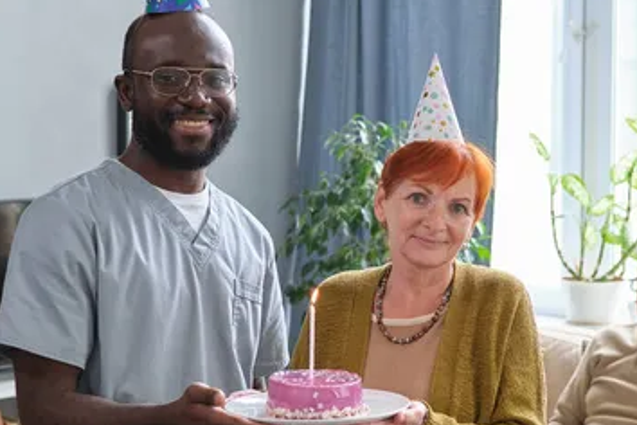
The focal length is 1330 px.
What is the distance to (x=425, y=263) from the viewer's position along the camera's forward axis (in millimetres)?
1796

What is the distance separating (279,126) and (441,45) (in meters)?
0.77

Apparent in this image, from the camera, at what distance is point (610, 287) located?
4.29m

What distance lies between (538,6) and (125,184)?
10.9 ft

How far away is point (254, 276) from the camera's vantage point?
174 cm

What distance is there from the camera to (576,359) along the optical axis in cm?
387

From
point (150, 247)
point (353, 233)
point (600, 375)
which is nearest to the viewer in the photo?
point (150, 247)

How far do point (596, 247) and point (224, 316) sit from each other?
3058 mm

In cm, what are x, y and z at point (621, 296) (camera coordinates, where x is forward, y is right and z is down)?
(434, 100, 28)

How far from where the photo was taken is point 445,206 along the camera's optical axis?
1.81m

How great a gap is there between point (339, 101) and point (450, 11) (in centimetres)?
58

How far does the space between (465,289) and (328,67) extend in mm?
3330

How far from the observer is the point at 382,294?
1.85 meters

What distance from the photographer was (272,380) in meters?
1.61

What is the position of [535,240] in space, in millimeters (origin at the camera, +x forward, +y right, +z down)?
(4795, 788, 101)

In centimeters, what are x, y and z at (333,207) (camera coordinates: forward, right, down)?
(449, 5, -2)

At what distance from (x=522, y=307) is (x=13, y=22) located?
2993 millimetres

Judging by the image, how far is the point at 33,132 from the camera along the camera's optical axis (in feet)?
14.6

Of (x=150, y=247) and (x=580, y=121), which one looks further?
(x=580, y=121)

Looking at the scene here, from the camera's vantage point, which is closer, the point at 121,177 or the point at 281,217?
the point at 121,177

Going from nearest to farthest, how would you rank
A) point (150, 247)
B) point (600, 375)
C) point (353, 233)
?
point (150, 247), point (600, 375), point (353, 233)

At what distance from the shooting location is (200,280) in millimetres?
1657
